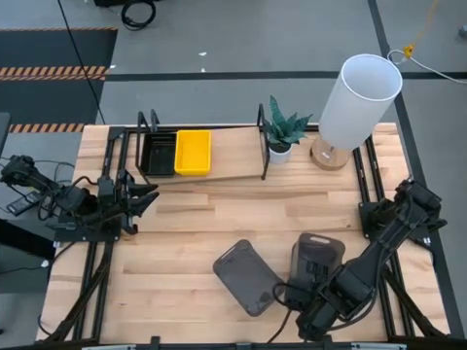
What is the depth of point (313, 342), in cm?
67.8
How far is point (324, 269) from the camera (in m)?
0.760
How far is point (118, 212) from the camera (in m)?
0.784
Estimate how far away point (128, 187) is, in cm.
79.2
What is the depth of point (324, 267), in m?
0.762
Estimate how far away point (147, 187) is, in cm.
80.2
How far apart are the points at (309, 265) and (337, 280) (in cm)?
18.3
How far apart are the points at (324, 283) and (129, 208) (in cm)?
47.4
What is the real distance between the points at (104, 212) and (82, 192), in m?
0.073
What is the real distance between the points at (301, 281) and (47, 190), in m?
0.694
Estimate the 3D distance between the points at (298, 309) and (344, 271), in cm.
16.4
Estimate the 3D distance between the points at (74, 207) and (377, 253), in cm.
66.7
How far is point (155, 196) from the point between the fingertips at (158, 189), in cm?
2.2
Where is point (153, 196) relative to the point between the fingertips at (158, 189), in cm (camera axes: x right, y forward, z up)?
-0.9, -1.3, -1.9
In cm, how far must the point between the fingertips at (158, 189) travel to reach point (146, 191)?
4.0
